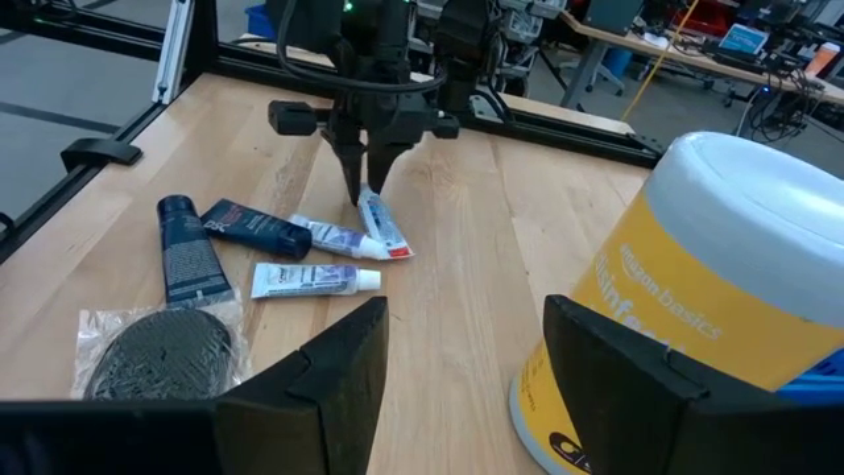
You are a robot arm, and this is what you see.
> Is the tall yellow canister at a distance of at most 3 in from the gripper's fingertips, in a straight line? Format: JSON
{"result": false}
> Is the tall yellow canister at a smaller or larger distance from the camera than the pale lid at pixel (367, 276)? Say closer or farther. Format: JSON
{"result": "closer"}
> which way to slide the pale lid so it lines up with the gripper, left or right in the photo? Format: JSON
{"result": "right"}
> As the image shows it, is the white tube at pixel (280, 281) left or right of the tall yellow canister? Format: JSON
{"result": "left"}
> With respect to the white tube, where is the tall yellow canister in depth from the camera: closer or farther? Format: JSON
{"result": "closer"}
